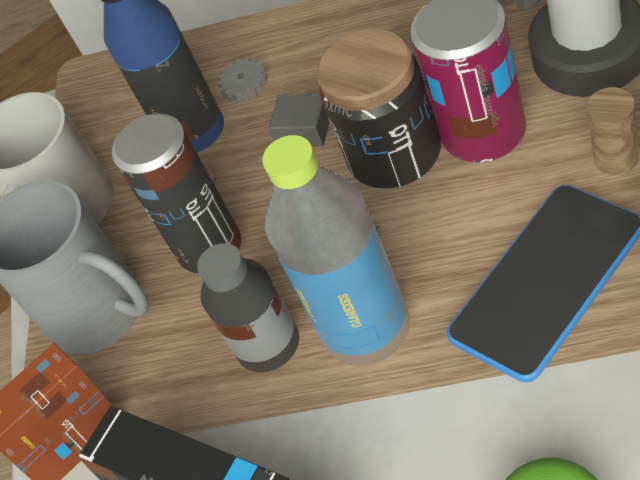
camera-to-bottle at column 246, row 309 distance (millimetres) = 785
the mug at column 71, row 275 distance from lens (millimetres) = 829
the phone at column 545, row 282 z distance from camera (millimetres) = 815
